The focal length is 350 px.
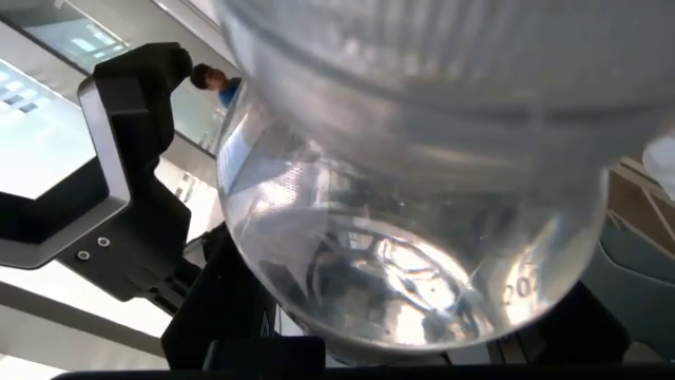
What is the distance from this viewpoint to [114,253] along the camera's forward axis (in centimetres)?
27.5

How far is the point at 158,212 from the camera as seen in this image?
0.283 metres

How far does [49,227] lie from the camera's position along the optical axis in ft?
0.857

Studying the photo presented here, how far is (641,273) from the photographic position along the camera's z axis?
3.306 feet

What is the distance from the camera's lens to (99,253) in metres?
0.270

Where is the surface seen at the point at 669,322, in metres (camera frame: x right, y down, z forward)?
(0.880, 0.350, 0.903)

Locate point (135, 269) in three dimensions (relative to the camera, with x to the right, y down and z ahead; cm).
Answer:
(-17.0, 6.7, 28.8)

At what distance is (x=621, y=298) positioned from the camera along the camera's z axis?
1009 mm

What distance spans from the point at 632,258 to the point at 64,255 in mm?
1379

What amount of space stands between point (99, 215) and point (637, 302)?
1.300 m

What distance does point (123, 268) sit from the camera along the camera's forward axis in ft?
0.934

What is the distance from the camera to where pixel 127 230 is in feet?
0.880
